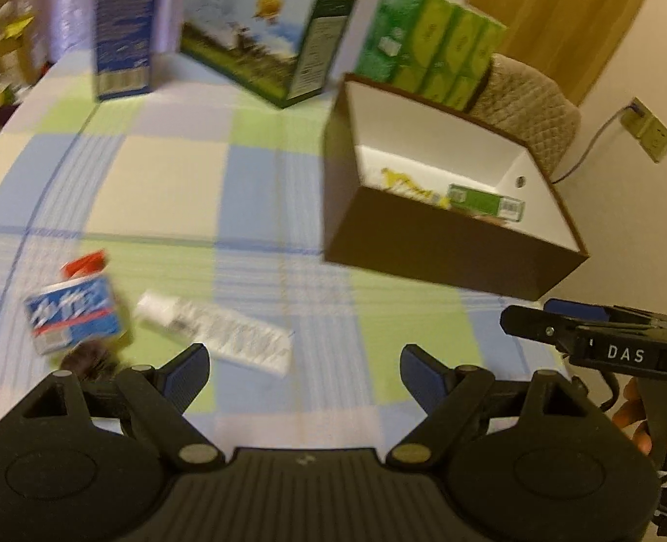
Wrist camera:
<question>Which has the larger depth value, the point at 595,364 or the checked tablecloth seen at 179,186?
Options: the checked tablecloth seen at 179,186 | the point at 595,364</question>
<answer>the checked tablecloth seen at 179,186</answer>
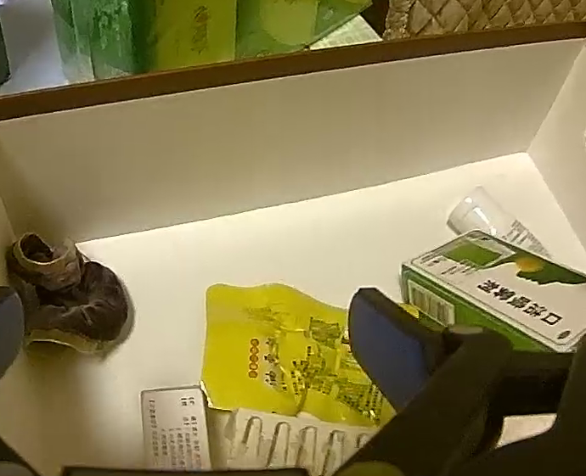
<question>Which has the larger depth value, the point at 263,131 or the white tube seen at 493,220?
Options: the white tube seen at 493,220 | the point at 263,131</question>
<answer>the white tube seen at 493,220</answer>
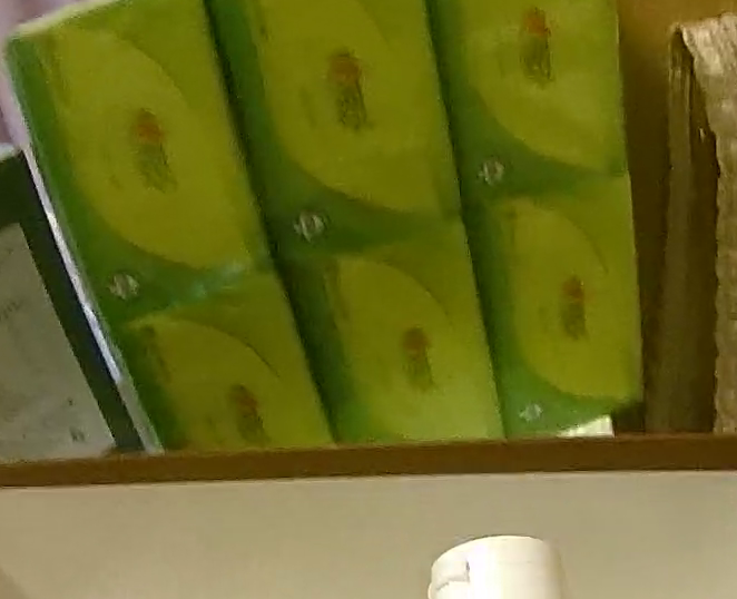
<question>Which has the larger depth value, the point at 381,514 or the point at 603,232?
Options: the point at 603,232 | the point at 381,514</question>
<answer>the point at 603,232</answer>
